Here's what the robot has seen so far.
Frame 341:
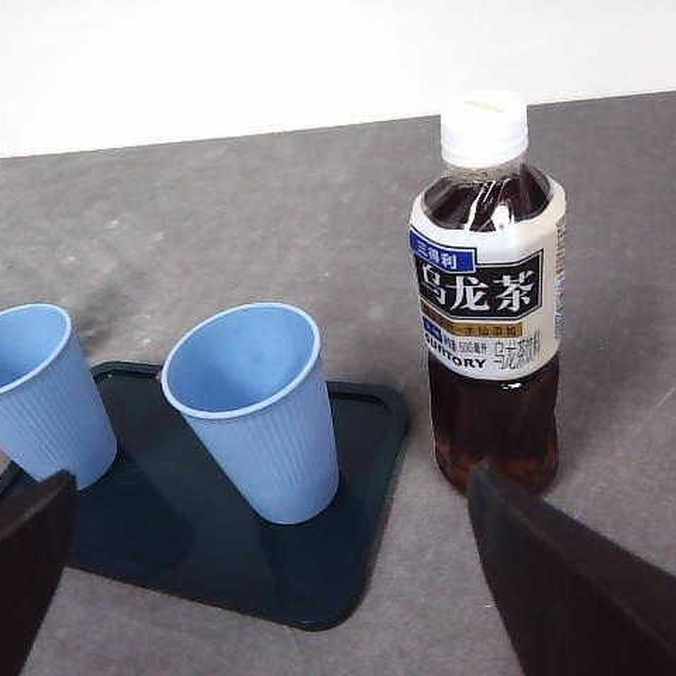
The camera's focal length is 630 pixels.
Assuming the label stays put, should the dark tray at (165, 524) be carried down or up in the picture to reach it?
up
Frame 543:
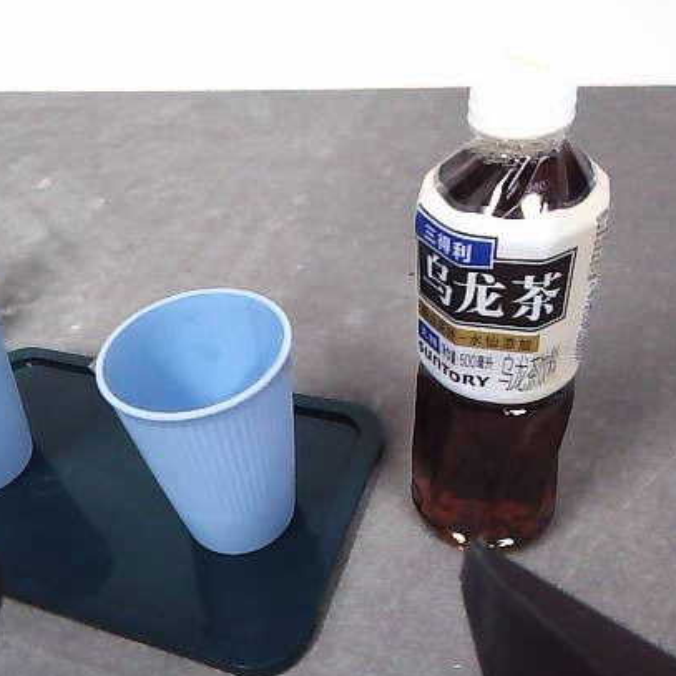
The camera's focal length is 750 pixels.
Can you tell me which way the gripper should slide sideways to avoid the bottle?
left
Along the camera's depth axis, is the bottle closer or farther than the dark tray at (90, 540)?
closer
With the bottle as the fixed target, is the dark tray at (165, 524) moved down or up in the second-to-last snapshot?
up
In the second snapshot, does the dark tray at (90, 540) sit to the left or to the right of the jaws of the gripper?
left
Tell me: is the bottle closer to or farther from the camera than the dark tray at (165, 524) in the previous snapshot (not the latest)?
closer
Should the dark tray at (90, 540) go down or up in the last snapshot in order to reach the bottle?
up
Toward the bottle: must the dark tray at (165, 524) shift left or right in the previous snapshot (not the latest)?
right
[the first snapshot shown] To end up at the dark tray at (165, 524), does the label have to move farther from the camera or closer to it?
farther
